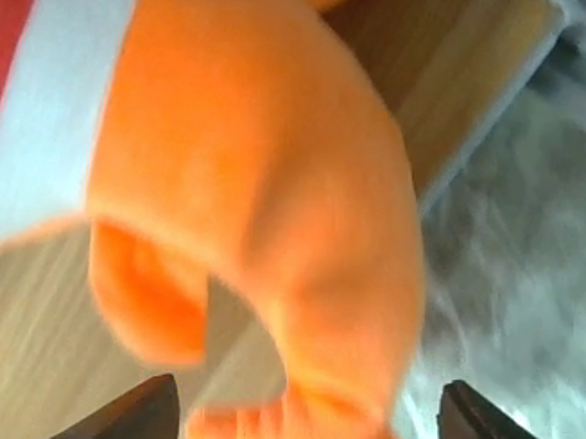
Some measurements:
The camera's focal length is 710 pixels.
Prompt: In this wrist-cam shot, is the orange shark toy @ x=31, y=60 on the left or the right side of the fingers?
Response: left

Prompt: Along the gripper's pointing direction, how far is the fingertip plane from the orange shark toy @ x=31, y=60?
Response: 5.6 cm

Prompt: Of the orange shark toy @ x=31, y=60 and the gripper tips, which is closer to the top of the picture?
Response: the orange shark toy @ x=31, y=60

